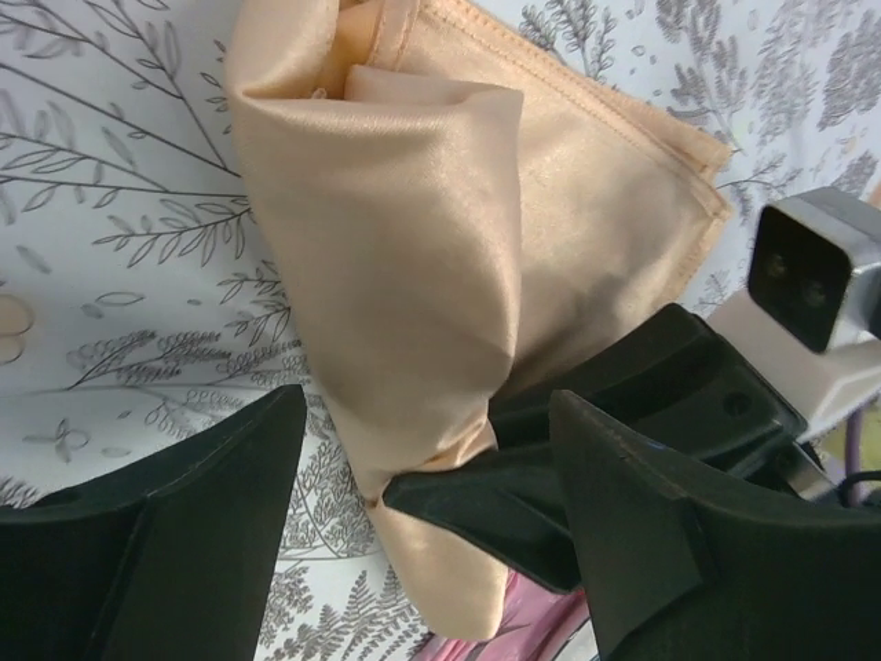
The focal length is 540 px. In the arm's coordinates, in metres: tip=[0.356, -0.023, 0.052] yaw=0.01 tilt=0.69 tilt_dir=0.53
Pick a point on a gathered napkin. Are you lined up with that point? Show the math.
Gathered napkin: at (475, 212)
Spot straight below the gripper: (417, 393)
Error right in the image: about 0.006 m
Error up in the image: about 0.055 m
Image right, in the arm's axes = (cos(yaw), sin(yaw)) = (cos(0.01), sin(0.01)) = (1.000, 0.010)
Image up, in the arm's axes = (-sin(yaw), cos(yaw)) = (-0.010, 1.000)
Move = error right * image right + error up * image up = 0.006 * (1.000, 0.010) + 0.055 * (-0.010, 1.000) = (0.005, 0.055) m
Target = tip + move = (0.356, -0.023) + (0.005, 0.055) = (0.361, 0.032) m
Length of the move = sqrt(0.005^2 + 0.055^2) = 0.055 m
Lined up (within 0.02 m)? 0.055 >= 0.02, so no
